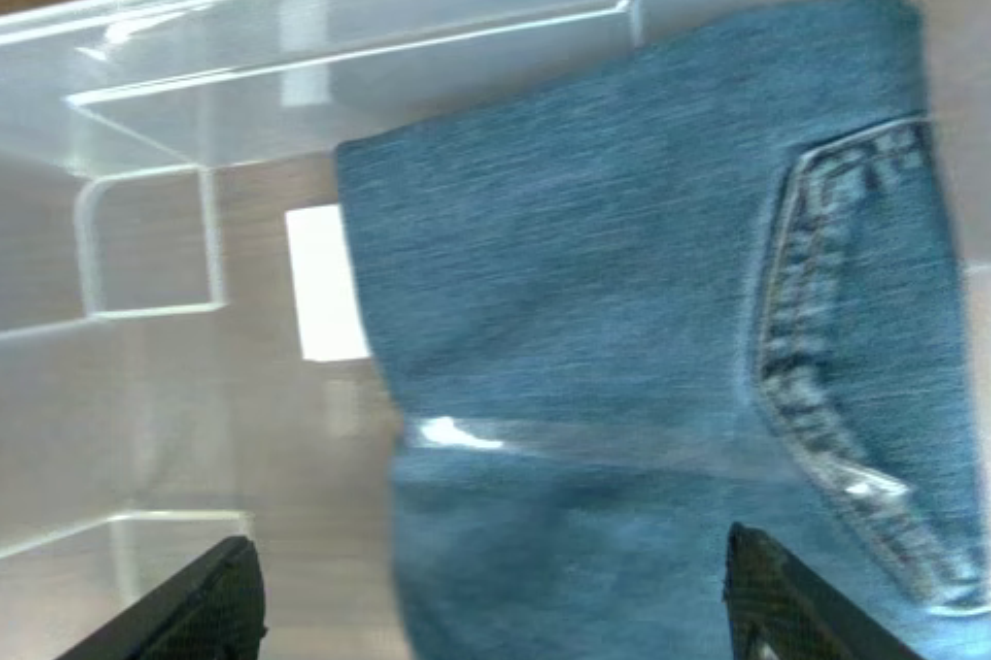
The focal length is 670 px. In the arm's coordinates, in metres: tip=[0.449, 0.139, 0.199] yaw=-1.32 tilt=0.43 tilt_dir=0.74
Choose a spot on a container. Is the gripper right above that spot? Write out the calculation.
Container: at (110, 405)
Where the gripper would land: (564, 387)
Error right in the image ≈ -0.228 m
Error up in the image ≈ -0.017 m
Image right, in the arm's axes = (cos(yaw), sin(yaw)) = (cos(-1.32), sin(-1.32)) = (0.248, -0.969)
Image up, in the arm's axes = (-sin(yaw), cos(yaw)) = (0.969, 0.248)
Move = error right × image right + error up × image up = -0.228 × (0.248, -0.969) + (-0.017) × (0.969, 0.248) = (-0.073, 0.217) m
Target = tip + move = (0.449, 0.139) + (-0.073, 0.217) = (0.376, 0.356) m
Distance to move = √((-0.073)² + 0.217²) = 0.229 m
Lined up (within 0.02 m)? 0.229 ≥ 0.02, so no
